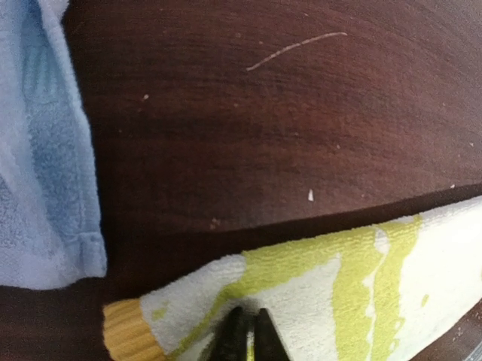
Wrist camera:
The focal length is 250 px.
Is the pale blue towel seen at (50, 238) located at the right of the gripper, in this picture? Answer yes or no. no
